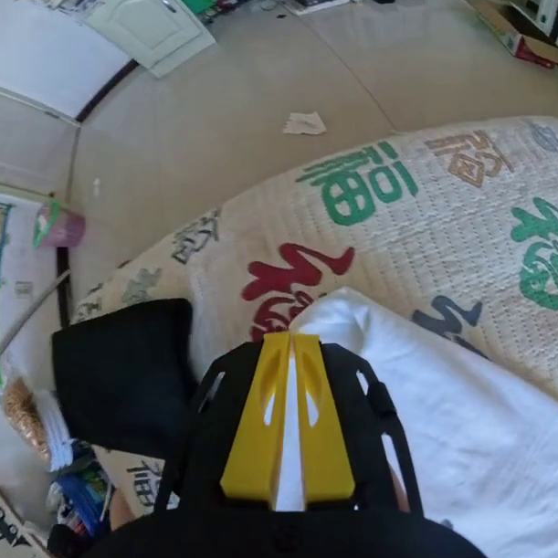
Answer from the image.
Report the depth value at the point at x=358, y=447. Use millimetres. Reply in plain English.

Looks like 58 millimeters.

Distance between the point at x=423, y=409 and the point at x=243, y=427 please
Use millimetres. Reply in plain English.

Somewhere around 147 millimeters.

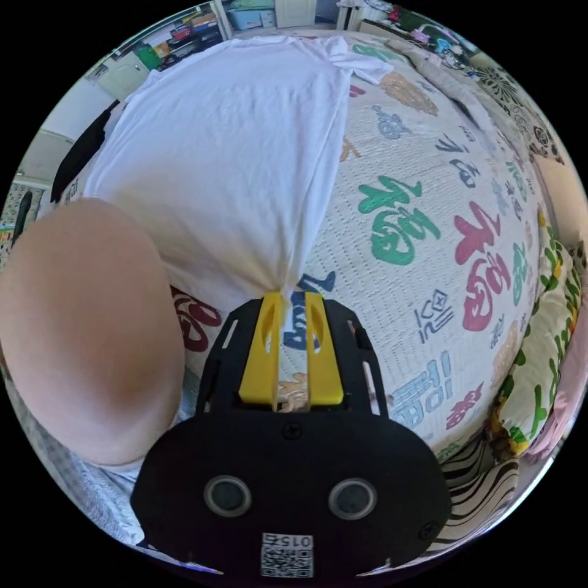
Report the depth value at the point at x=424, y=384. Use millimetres. Reply in plain English.

Looks like 189 millimeters.

Distance between the point at x=305, y=238 and the point at x=369, y=277 please
Use millimetres. Reply in plain English.

Somewhere around 76 millimeters.

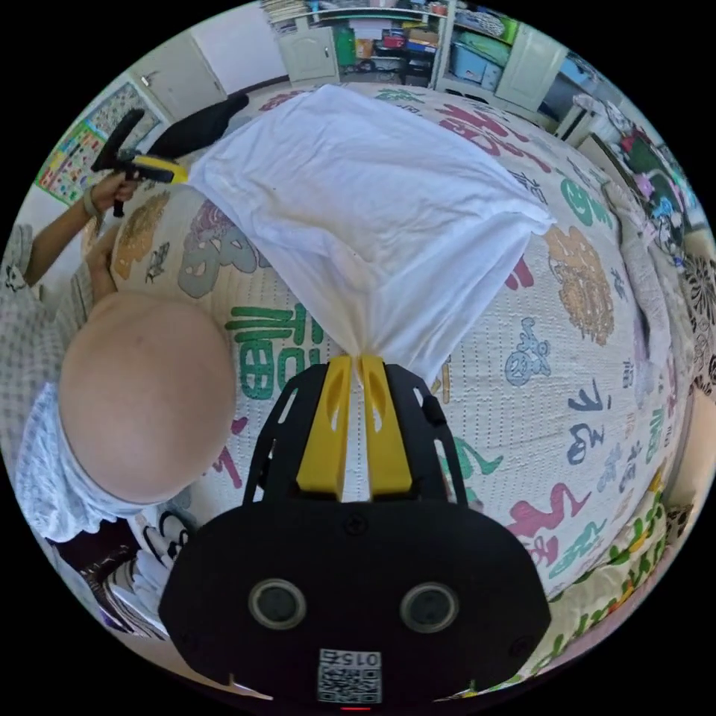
Report the depth value at the point at x=400, y=359. Use millimetres. Reply in plain English.

Looks like 167 millimeters.

Distance between the point at x=196, y=497 and the point at x=400, y=359 please
Use millimetres. Reply in plain English.

Somewhere around 299 millimeters.

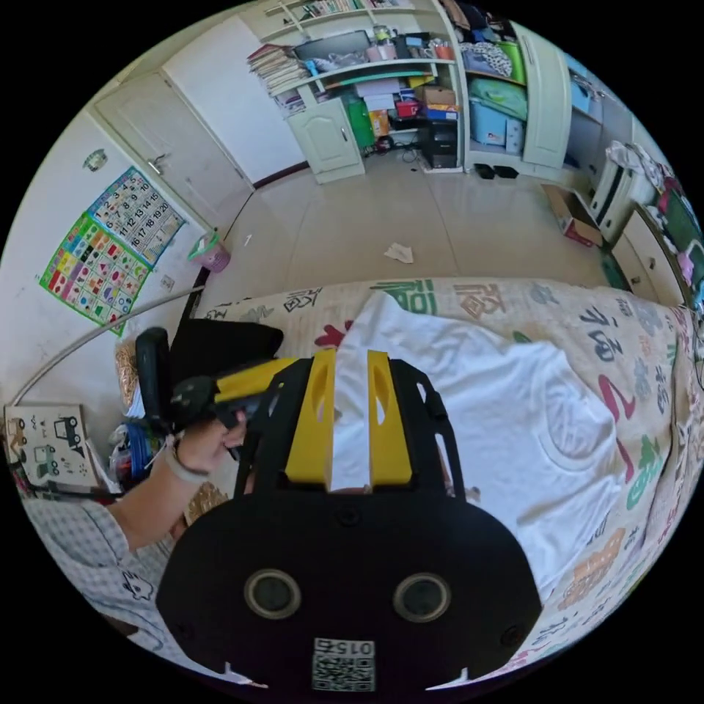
Report the depth value at the point at x=174, y=369. Use millimetres. Reply in plain English.

Looks like 330 millimeters.

Distance between the point at x=471, y=434 and the point at x=311, y=438 please
Use millimetres. Reply in plain English.

Somewhere around 216 millimeters.

